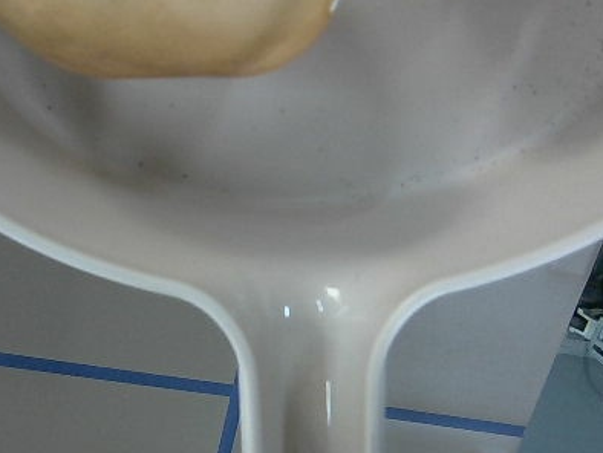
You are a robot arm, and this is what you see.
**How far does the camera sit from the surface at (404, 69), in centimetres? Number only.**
22.2

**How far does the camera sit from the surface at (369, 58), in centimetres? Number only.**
22.1

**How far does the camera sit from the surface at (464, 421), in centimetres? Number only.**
54.7

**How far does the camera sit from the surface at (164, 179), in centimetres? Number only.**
21.0

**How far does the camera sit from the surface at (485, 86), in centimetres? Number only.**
21.8

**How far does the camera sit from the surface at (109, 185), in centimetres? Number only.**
20.0

